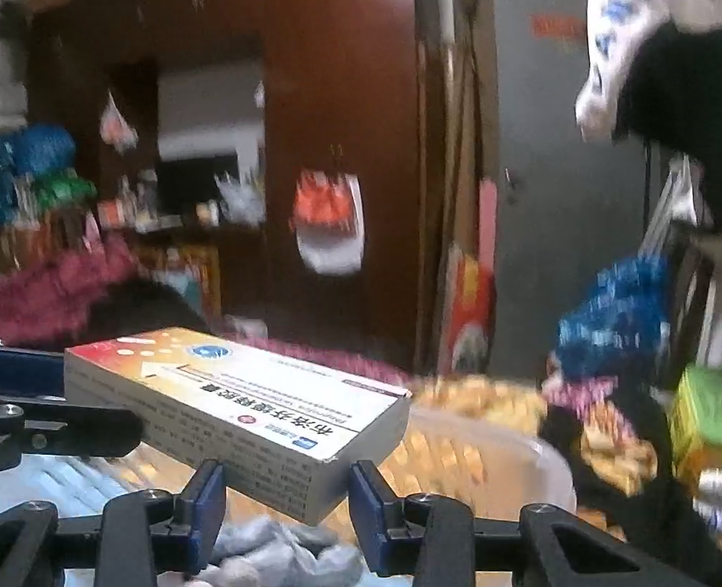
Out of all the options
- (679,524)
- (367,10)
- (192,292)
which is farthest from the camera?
(192,292)

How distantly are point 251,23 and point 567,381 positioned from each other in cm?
215.9

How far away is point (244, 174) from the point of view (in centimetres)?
298.9

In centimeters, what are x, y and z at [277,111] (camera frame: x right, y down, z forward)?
(-38.3, -88.3, 245.2)

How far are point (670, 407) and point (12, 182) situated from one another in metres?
3.292

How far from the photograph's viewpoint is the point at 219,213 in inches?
108.14

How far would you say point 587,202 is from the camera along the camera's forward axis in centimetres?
237.9

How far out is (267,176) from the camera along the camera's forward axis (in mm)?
2537

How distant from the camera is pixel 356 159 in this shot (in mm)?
2383

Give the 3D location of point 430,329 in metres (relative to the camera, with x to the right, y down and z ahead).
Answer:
(0.335, 0.167, 2.551)

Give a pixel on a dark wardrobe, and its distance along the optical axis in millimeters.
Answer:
(336, 119), 2374 millimeters

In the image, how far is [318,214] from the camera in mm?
2417

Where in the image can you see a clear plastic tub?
[507, 448]

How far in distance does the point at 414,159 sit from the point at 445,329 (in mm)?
811

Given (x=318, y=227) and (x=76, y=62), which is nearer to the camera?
(x=318, y=227)

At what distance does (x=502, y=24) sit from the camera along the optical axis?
2.309m

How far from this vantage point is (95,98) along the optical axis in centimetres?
275.9

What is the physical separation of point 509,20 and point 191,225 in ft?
6.436

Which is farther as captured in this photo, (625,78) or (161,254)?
(161,254)
